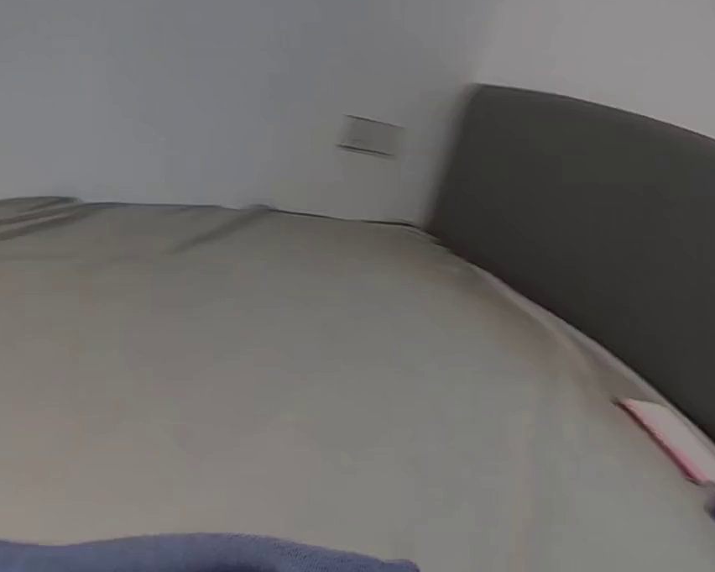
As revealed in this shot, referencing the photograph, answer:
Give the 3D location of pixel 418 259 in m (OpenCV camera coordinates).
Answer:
(0.149, -0.069, 1.184)

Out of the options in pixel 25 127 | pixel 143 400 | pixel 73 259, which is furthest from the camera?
pixel 25 127

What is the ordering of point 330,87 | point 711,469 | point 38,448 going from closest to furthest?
point 38,448
point 711,469
point 330,87

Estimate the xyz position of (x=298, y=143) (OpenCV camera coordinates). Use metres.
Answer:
(-0.158, -0.402, 1.307)

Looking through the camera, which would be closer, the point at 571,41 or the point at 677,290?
the point at 677,290

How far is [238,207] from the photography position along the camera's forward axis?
1.297 meters

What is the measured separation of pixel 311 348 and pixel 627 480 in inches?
17.48

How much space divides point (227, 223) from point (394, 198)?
58.8 cm

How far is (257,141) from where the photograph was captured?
125.4cm

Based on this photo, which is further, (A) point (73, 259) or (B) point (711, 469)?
(A) point (73, 259)

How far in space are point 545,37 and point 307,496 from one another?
134.3 centimetres

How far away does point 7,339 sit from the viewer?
47.6 centimetres

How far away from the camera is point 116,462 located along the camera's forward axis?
34.7 cm

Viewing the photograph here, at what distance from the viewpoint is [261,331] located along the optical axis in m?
0.629

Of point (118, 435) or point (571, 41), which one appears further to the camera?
point (571, 41)

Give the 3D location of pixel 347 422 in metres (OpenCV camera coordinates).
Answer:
(-0.011, 0.141, 0.480)

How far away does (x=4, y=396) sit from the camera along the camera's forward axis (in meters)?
0.382

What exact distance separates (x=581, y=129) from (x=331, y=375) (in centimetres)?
86.0

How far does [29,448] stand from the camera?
0.332 meters

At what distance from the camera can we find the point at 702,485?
53.7cm

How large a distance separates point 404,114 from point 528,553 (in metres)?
1.282

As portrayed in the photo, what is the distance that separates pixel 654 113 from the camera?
0.900 metres

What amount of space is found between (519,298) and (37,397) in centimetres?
98.0
